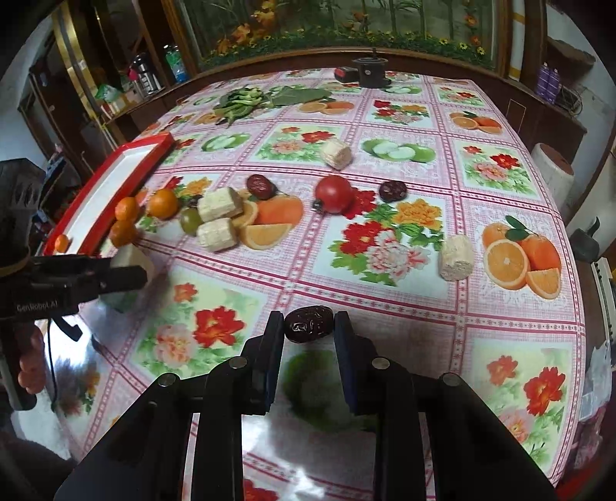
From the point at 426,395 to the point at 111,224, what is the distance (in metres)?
0.390

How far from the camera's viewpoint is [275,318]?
11.2 cm

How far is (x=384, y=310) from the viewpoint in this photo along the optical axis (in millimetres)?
146

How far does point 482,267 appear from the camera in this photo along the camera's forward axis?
0.465 feet

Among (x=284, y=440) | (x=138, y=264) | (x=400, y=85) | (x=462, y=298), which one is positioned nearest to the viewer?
(x=284, y=440)

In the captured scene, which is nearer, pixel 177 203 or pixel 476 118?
pixel 177 203

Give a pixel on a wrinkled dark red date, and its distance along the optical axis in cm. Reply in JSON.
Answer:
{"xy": [309, 325], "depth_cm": 11.1}

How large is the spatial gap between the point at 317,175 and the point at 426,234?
0.121m

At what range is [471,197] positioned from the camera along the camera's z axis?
179 mm

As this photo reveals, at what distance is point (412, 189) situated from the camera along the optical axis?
20.0 cm

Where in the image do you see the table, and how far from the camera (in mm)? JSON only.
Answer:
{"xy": [385, 270], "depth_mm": 161}

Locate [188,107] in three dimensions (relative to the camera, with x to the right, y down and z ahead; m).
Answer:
(-0.316, -0.401, 0.487)

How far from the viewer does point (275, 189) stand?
0.227 metres

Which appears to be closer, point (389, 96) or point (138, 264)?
point (138, 264)

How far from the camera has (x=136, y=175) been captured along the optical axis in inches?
10.95

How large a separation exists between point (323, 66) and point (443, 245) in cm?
124.0

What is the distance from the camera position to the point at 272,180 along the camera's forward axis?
0.235 m

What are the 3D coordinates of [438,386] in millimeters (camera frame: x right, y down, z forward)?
(46, 45, 64)

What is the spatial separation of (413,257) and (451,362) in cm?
8.0
